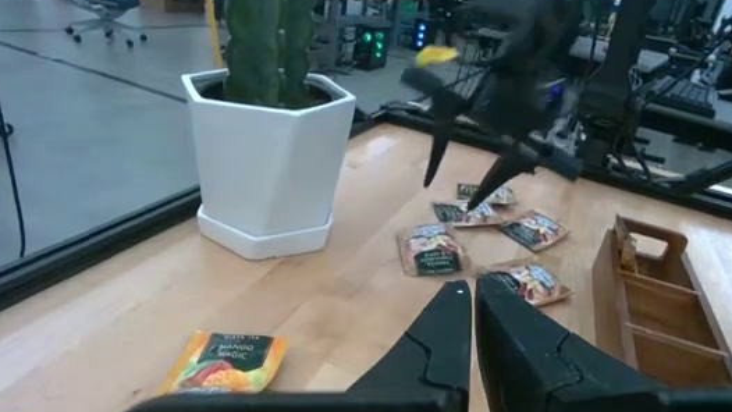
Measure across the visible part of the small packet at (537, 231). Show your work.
True size ≈ 5.6 cm
Endpoints: (515, 217), (553, 242)
Size in the image = √((553 - 515)² + (242 - 217)²) = 45 px
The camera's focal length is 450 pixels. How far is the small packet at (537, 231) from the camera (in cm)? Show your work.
Distance from the camera = focal length × true size / size in the image = 450 × 5.6 / 45 = 56.0 cm
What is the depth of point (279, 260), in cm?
39.8
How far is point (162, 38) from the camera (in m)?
4.24
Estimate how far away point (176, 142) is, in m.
2.34
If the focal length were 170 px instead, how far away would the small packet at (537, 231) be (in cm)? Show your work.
Distance from the camera = focal length × true size / size in the image = 170 × 5.6 / 45 = 21.2 cm
